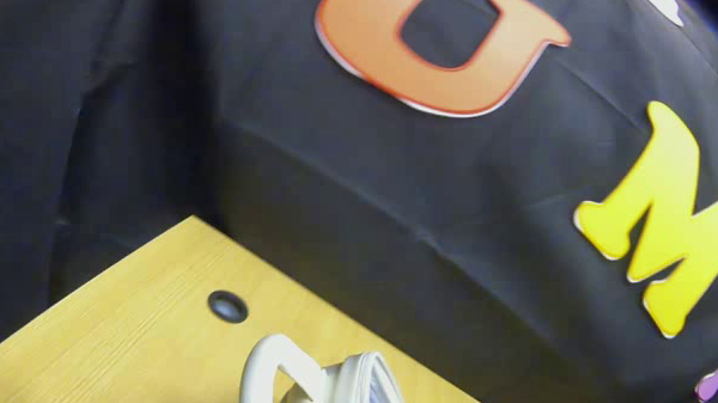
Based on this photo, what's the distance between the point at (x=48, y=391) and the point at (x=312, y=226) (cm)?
38.4 cm

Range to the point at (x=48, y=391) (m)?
0.173 m

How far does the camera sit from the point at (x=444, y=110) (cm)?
45.6 cm

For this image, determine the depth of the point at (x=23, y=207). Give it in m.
0.394 m

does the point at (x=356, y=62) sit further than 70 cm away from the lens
No

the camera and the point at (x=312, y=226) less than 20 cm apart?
No

